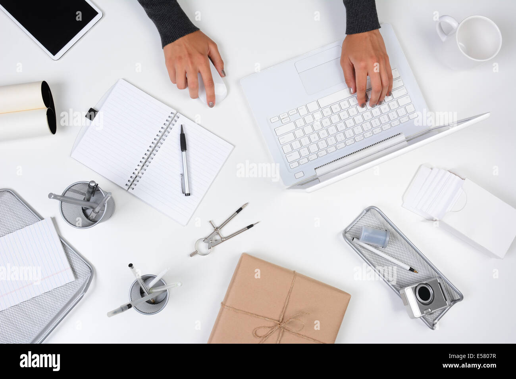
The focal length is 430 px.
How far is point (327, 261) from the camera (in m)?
0.852
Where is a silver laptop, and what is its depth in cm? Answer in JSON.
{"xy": [337, 118], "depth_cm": 84.3}
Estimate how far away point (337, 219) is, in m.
0.859
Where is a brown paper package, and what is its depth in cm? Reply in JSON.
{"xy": [277, 307], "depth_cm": 80.6}
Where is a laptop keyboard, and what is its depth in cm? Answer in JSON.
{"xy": [338, 123], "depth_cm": 84.2}
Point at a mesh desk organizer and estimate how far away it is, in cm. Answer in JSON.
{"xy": [401, 255], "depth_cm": 85.6}
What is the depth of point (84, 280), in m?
0.808
